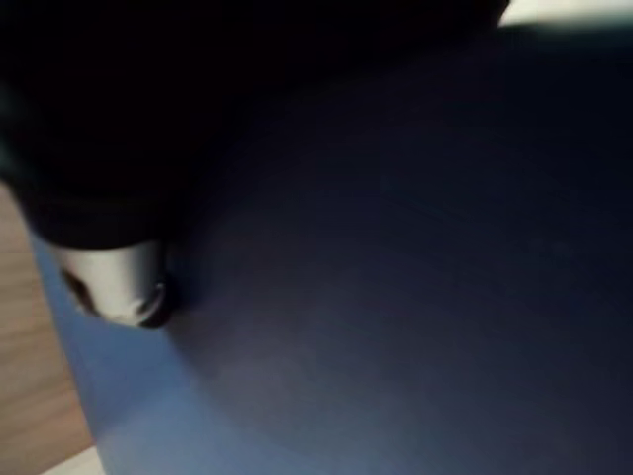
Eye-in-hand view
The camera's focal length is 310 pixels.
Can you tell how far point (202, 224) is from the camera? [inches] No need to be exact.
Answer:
3
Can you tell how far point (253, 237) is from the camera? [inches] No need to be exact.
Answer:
3
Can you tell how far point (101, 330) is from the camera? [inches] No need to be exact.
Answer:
5
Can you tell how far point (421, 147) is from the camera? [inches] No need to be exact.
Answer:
2
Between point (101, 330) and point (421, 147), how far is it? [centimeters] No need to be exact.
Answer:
13
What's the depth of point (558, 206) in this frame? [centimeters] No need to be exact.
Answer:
4
